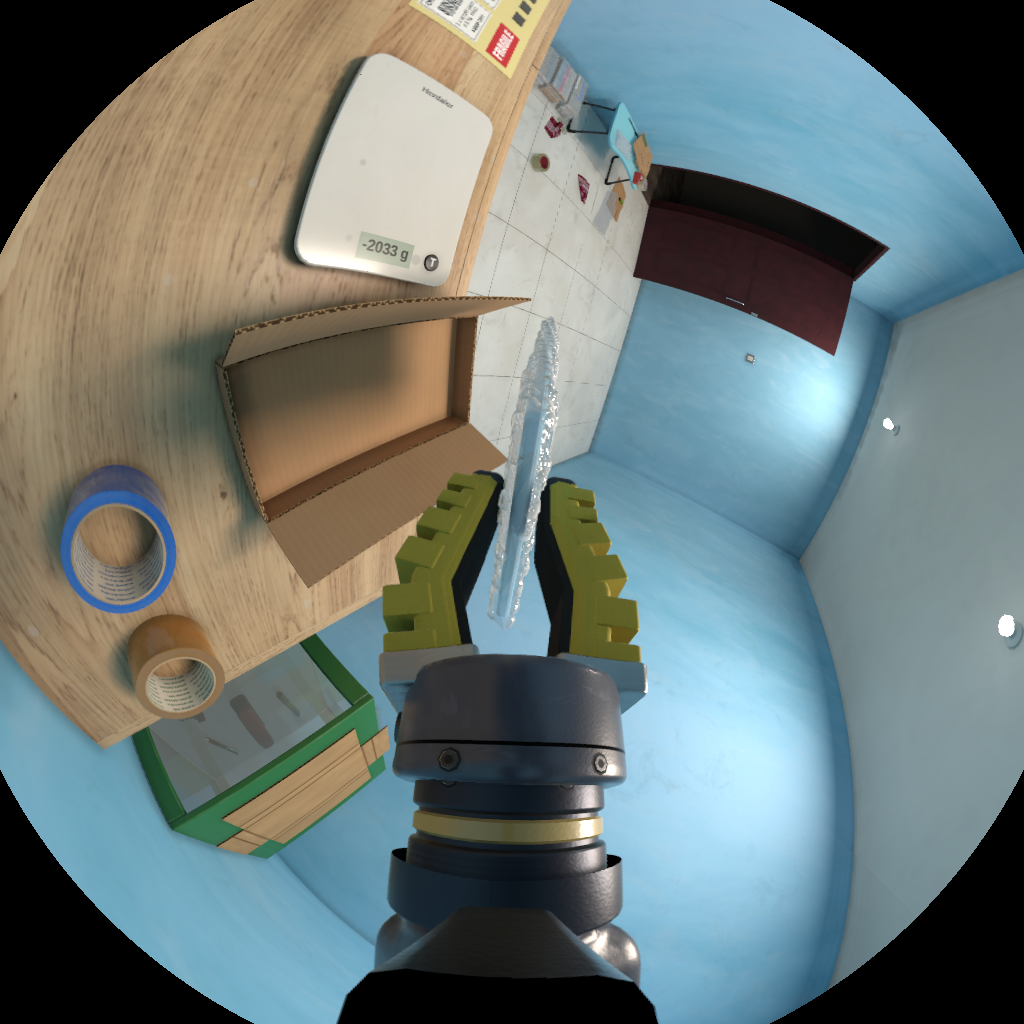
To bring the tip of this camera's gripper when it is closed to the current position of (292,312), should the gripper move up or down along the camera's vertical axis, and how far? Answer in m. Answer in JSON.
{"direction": "up", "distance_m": 0.164}

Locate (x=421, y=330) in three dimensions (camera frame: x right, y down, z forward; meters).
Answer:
(-0.096, -0.193, 0.324)

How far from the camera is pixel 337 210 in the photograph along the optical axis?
0.549ft

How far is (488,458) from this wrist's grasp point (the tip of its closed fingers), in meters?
0.290

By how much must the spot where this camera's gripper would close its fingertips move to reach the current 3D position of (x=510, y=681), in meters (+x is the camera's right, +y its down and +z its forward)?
(-0.002, 0.025, -0.068)

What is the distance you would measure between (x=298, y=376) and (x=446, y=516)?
9.43 inches

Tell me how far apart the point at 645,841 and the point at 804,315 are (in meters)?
3.597

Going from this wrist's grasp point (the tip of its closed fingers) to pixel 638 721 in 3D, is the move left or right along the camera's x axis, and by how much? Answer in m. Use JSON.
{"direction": "right", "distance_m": 0.451}

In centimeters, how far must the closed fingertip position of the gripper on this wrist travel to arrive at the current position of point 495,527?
1.0

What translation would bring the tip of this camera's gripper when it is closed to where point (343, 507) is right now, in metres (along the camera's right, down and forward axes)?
(-0.154, -0.008, 0.164)

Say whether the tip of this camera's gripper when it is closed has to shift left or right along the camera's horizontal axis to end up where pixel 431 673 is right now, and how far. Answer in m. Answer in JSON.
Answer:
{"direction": "left", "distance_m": 0.017}

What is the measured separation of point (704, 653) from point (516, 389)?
1795 millimetres

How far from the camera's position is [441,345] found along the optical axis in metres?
0.359

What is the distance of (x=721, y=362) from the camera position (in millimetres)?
2710

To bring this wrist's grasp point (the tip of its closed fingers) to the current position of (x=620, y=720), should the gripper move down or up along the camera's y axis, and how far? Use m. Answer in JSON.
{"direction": "down", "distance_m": 0.039}

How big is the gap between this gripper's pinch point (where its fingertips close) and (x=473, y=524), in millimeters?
23

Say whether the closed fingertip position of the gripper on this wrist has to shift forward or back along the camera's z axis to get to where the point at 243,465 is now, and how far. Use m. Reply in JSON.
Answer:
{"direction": "forward", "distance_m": 0.093}

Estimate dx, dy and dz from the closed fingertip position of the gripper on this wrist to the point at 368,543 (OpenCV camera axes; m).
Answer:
(-0.126, 0.023, 0.157)

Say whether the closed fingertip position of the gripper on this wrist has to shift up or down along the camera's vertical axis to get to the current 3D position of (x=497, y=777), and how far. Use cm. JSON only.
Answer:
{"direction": "down", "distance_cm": 3.6}

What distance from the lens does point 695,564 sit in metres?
2.126
